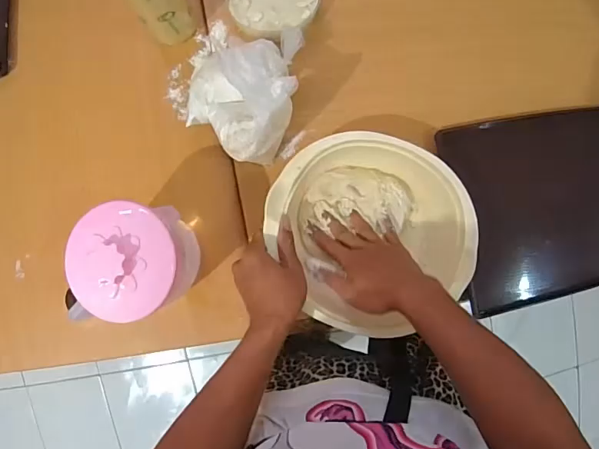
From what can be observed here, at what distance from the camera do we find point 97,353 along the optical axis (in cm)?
57.5

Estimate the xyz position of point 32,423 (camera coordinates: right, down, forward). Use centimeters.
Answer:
(-88.4, 64.6, 128.6)

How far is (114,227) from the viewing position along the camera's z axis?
0.432 metres

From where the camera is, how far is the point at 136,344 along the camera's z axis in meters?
0.574

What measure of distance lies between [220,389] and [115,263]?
15.2 centimetres

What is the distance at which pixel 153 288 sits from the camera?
1.428 ft

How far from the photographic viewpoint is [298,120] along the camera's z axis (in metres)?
0.591

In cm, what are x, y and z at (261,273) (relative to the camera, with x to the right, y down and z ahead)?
(-3.9, 5.1, 48.3)

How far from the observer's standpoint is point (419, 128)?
1.887 feet

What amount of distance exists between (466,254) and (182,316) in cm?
35.3

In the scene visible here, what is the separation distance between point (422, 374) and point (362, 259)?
0.180 metres

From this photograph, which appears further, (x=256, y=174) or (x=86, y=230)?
(x=256, y=174)

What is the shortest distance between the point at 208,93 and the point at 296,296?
0.261 meters

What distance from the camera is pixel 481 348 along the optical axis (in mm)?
390

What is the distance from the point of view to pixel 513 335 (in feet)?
4.257

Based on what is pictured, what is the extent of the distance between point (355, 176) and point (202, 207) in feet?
0.632

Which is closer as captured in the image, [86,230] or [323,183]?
[86,230]

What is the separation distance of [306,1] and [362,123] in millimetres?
176

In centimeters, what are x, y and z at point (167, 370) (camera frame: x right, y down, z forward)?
(-39.7, 43.7, 133.7)

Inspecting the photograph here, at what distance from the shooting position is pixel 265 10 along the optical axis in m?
0.569
